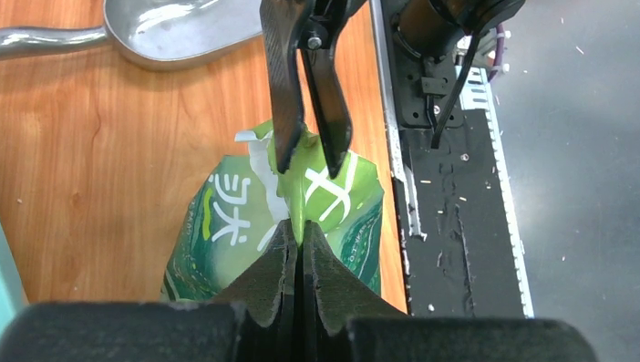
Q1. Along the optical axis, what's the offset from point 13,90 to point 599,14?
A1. 9.4 inches

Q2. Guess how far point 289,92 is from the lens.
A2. 4.6 inches

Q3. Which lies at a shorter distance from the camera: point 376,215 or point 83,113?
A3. point 376,215

